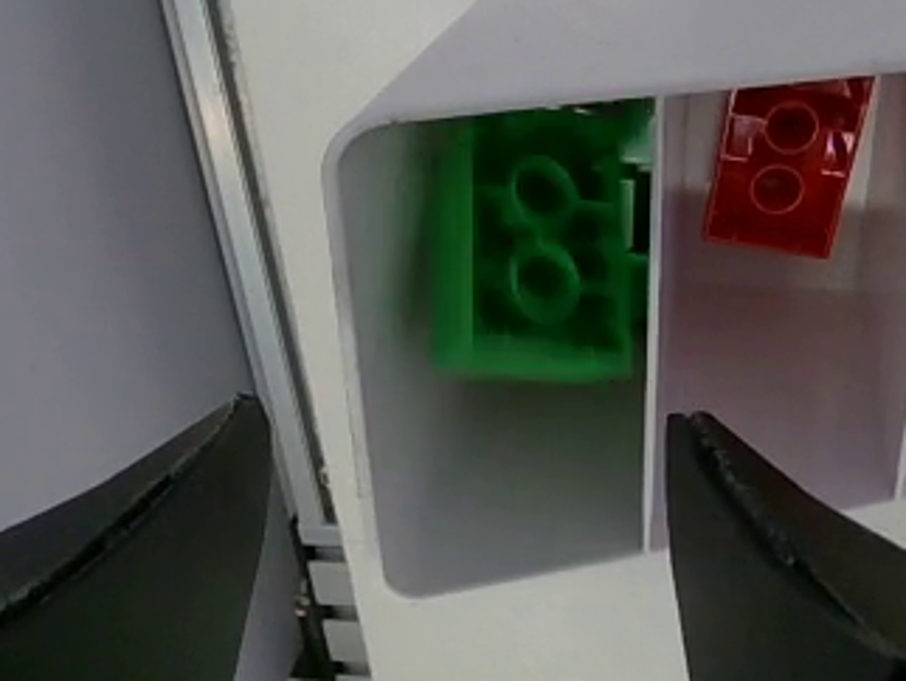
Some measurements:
Horizontal direction for moving the green block @ (541, 288) to the red lego @ (789, 142)? (left/right)
=> Right
To reach the green block @ (541, 288), which vertical direction in the picture must the red lego @ (789, 142) travel?
=> Down
